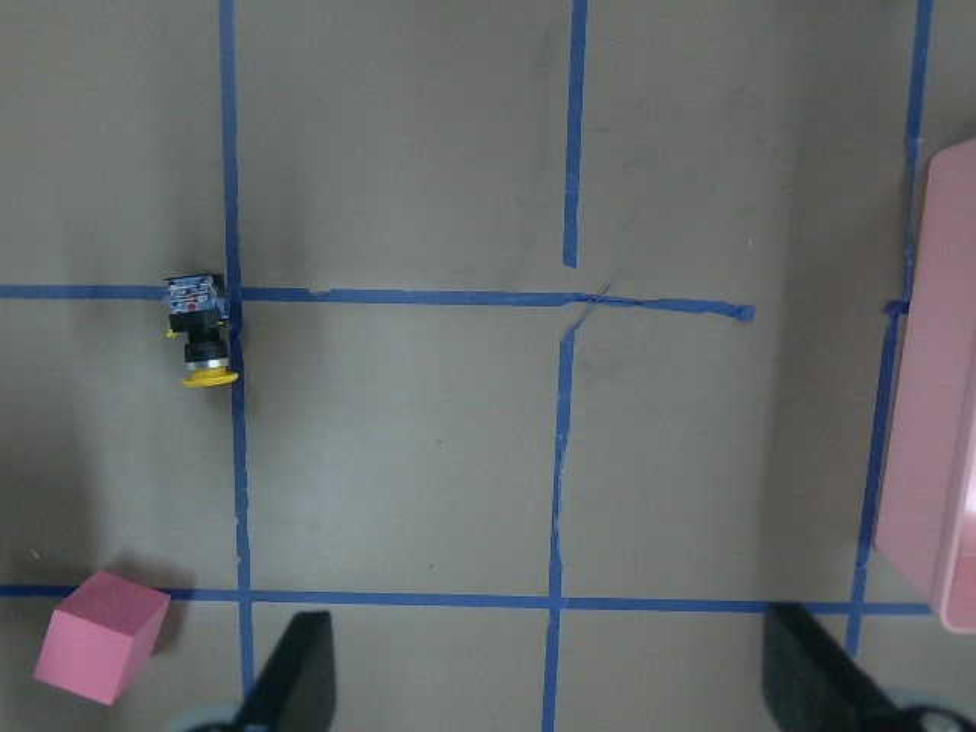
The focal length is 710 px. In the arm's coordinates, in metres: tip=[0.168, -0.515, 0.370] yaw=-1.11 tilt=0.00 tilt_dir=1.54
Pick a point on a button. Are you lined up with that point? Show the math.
Button: at (199, 328)
Spot straight below the gripper: (513, 395)
Offset right in the image ≈ -0.216 m
Offset up in the image ≈ 0.056 m
Image right, in the arm's axes = (cos(yaw), sin(yaw)) = (cos(-1.11), sin(-1.11)) = (0.445, -0.896)
Image up, in the arm's axes = (-sin(yaw), cos(yaw)) = (0.896, 0.445)
Move = offset right * image right + offset up * image up = -0.216 * (0.445, -0.896) + 0.056 * (0.896, 0.445) = (-0.046, 0.218) m
Goal = tip + move = (0.168, -0.515) + (-0.046, 0.218) = (0.122, -0.297) m
Length of the move = sqrt((-0.046)^2 + 0.218^2) = 0.223 m
Lined up (within 0.02 m)? 0.223 >= 0.02, so no
